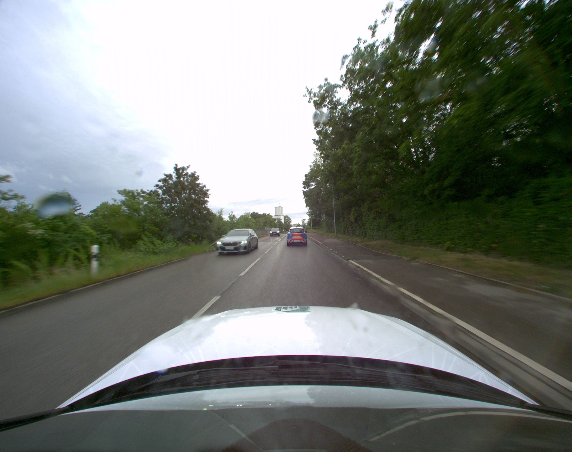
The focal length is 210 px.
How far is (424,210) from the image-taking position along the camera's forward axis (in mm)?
11017

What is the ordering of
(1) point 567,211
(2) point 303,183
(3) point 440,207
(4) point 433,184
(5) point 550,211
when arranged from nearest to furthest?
(1) point 567,211 → (5) point 550,211 → (3) point 440,207 → (4) point 433,184 → (2) point 303,183

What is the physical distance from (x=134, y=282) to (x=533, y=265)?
11078mm

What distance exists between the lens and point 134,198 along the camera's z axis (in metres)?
14.4

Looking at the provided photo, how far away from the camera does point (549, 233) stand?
214 inches

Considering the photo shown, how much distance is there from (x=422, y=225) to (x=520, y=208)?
179 inches

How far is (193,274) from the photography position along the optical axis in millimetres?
7228

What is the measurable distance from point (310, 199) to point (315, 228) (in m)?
26.6

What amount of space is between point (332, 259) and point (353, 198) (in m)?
13.0

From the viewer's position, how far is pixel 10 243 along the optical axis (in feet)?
29.9

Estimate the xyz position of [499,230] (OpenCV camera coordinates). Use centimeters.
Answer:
(662, 17, 677)

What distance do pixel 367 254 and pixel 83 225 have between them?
14.8 meters

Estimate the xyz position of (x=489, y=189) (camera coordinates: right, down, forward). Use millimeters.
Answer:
(7849, -1368, 8436)

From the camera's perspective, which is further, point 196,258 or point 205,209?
point 205,209

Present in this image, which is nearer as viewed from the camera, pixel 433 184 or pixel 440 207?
pixel 440 207

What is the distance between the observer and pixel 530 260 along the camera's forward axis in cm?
591

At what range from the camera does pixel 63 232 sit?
10745mm

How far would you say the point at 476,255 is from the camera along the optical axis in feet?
24.7

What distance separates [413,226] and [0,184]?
58.0 feet

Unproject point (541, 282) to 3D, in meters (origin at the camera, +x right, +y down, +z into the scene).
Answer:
(4.86, 1.11, 4.13)

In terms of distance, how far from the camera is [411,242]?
11739 mm

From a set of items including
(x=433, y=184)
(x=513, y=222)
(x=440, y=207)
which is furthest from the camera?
(x=433, y=184)

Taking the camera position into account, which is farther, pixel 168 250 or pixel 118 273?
pixel 168 250
